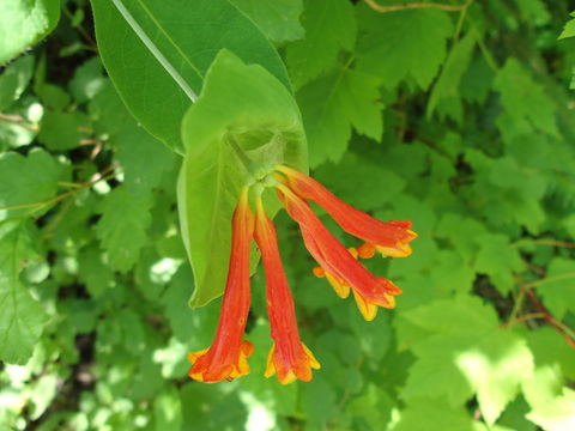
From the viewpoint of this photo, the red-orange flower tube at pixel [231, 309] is 13.7 centimetres away.
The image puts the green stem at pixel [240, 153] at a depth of 13.9 centimetres.
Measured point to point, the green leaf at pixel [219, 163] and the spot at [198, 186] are 0.6 centimetres apart.
